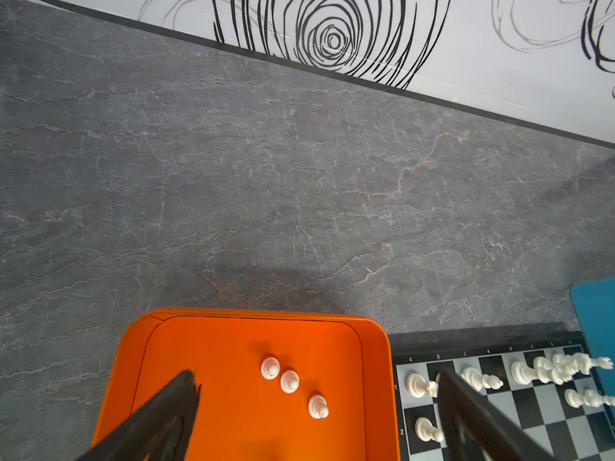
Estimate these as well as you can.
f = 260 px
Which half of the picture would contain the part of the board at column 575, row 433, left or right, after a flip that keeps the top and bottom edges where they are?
left
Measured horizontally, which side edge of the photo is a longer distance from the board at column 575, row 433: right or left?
left
